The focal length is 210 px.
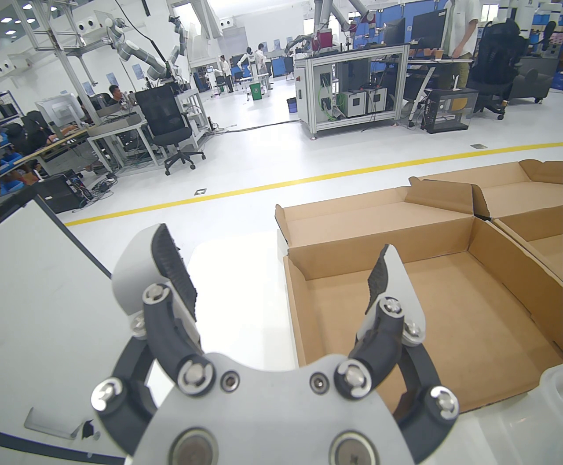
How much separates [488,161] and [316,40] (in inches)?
99.43

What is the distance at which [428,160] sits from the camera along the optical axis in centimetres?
207.0

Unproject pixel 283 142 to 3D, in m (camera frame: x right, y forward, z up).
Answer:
(0.136, 3.079, 1.361)

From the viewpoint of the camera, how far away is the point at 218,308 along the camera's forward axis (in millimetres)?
362

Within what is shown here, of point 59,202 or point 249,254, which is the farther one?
point 59,202

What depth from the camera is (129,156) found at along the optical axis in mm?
3881

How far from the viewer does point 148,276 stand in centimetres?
8.5

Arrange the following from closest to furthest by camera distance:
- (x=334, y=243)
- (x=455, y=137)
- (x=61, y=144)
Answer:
(x=334, y=243) < (x=455, y=137) < (x=61, y=144)

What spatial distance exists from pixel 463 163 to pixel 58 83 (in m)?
6.501

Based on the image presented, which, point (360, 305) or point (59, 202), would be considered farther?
point (59, 202)

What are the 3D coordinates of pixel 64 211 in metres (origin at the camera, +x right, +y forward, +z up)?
(-2.974, 2.808, 0.345)

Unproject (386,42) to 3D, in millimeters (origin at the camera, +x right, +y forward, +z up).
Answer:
(1567, 2739, 2690)

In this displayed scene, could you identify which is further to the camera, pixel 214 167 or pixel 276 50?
pixel 276 50

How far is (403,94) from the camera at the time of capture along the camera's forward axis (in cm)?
288.1

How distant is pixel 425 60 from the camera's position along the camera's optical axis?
7.895 feet

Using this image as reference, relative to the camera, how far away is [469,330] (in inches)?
10.05

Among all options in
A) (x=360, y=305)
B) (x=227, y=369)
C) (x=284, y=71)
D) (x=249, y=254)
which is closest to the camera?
(x=227, y=369)

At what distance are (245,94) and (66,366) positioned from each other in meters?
7.033

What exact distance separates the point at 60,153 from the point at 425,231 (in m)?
4.585

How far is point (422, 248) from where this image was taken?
13.64 inches

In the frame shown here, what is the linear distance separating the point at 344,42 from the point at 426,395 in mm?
4464

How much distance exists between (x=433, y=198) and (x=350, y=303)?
0.299 metres

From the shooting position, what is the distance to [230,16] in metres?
5.011
